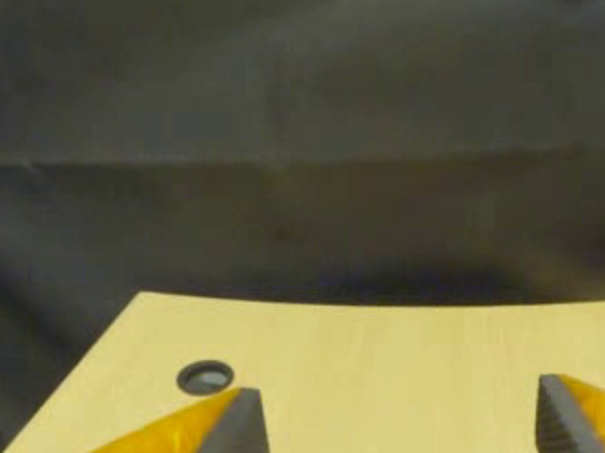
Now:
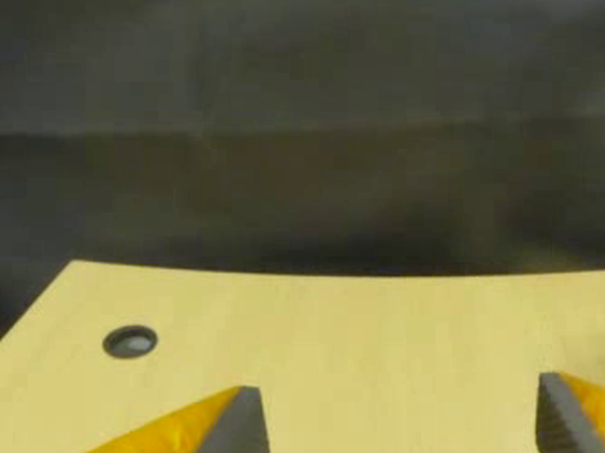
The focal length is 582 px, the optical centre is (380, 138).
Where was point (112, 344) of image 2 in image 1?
[185, 379]
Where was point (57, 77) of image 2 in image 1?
[123, 105]
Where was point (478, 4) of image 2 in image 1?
[561, 25]
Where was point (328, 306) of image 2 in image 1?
[413, 340]
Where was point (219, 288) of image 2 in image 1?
[297, 322]
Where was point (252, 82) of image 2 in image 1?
[330, 109]
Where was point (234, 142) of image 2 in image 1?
[312, 172]
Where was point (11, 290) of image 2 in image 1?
[77, 322]
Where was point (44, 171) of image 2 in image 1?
[111, 202]
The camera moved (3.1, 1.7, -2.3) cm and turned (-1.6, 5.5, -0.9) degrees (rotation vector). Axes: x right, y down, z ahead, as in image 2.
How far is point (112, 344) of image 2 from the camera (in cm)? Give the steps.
Same point in image 1: (185, 379)
Lens distortion: too large to triangulate
Estimated depth: about 50.3 cm
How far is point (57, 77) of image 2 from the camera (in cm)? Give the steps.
Same point in image 1: (123, 105)
Lens distortion: too large to triangulate
Estimated depth: about 61.5 cm
